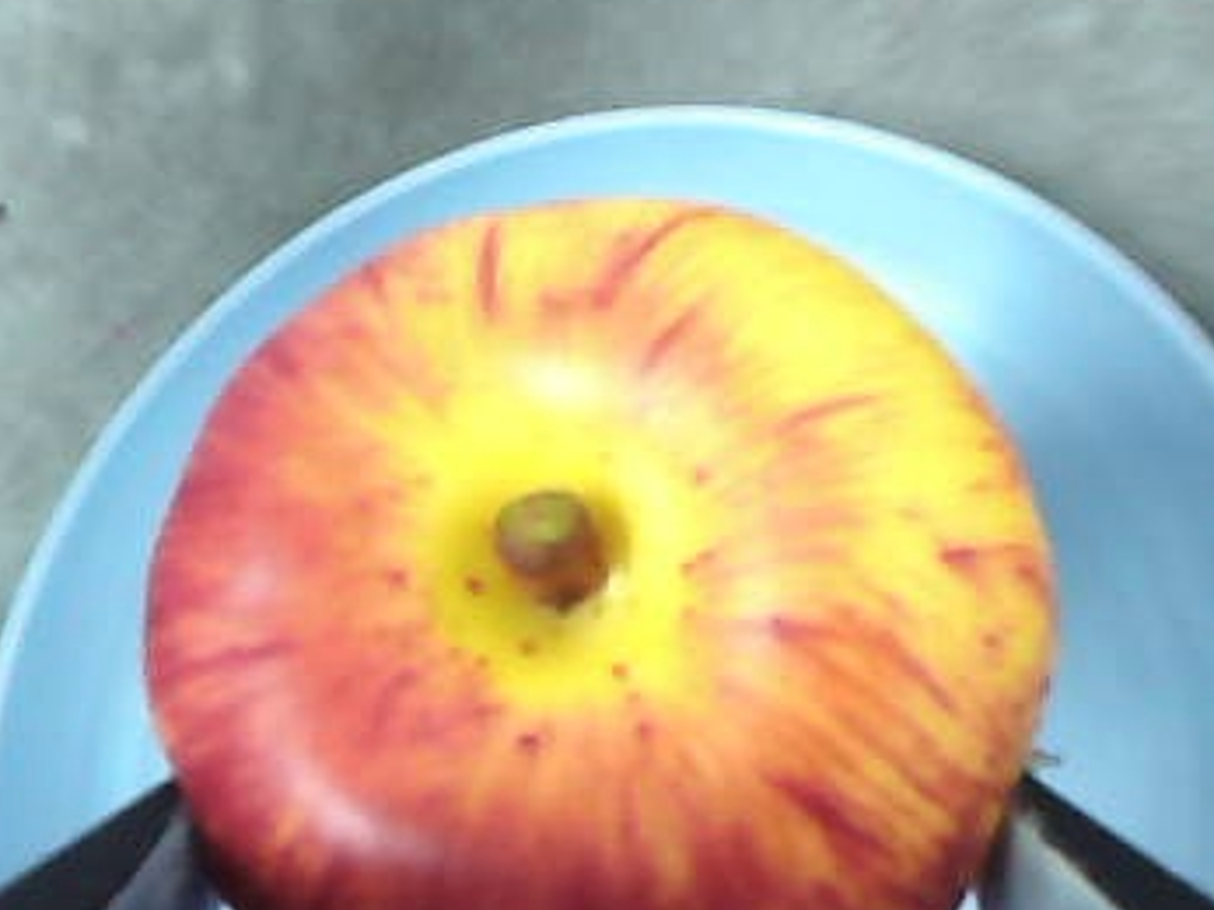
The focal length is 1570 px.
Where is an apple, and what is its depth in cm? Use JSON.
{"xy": [603, 628], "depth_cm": 10.5}
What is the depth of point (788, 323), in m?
0.113
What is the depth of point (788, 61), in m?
0.274
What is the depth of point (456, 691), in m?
0.104
